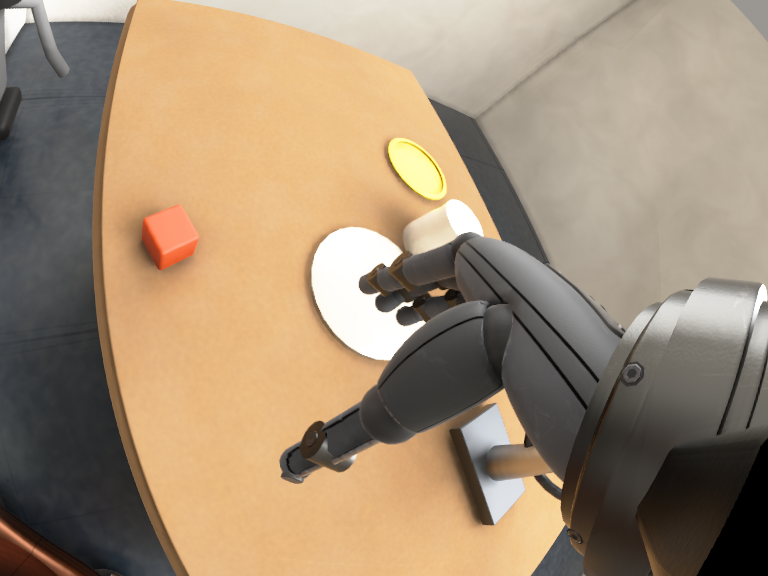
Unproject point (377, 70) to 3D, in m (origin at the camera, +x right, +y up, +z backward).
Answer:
(-0.013, 0.432, -0.608)

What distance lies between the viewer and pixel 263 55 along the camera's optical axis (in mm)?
418

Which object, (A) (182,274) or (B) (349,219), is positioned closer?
(A) (182,274)

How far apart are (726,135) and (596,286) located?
1.588 metres

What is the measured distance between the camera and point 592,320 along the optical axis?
6.5 centimetres

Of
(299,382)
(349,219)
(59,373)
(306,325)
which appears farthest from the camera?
(59,373)

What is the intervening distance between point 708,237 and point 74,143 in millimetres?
3401

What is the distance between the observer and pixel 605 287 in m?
2.333

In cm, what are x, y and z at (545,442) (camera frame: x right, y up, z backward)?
(3.2, -3.1, -6.0)

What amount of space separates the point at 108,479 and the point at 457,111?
3.259 metres

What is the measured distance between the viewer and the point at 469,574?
295 millimetres

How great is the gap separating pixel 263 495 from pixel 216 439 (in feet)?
0.183

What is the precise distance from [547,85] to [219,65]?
9.678 feet

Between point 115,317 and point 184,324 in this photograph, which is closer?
point 115,317

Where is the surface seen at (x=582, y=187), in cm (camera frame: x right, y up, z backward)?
(154.7, 78.3, -236.8)

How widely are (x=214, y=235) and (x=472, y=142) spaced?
9.110ft

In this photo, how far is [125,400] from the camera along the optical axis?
0.190 metres

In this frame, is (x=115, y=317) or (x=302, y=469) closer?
(x=302, y=469)

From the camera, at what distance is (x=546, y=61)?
233.9cm

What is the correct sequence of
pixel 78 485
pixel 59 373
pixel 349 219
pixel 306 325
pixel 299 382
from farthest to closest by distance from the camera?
pixel 59 373
pixel 78 485
pixel 349 219
pixel 306 325
pixel 299 382

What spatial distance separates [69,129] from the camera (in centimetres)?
76.8

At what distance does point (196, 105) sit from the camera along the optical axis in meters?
0.317

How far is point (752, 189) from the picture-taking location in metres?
1.372
